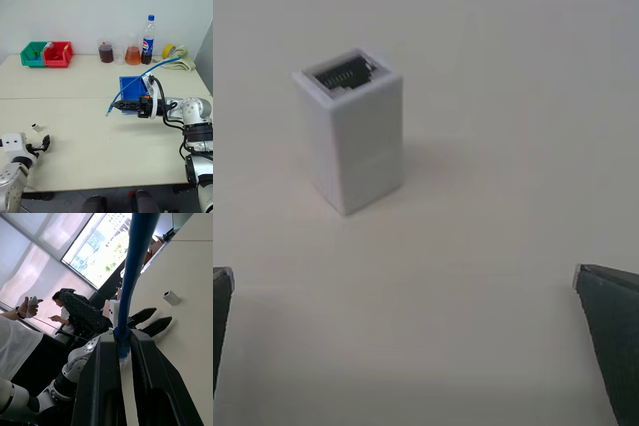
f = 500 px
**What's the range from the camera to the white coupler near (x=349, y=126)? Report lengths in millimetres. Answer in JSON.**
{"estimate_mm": 109}

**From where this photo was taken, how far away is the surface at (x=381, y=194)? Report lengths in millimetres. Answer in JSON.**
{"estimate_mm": 133}

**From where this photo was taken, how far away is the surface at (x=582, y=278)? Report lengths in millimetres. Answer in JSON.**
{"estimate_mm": 102}

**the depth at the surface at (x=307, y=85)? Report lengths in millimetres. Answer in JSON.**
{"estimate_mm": 107}

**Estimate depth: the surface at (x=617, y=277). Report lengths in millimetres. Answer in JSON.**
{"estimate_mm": 90}

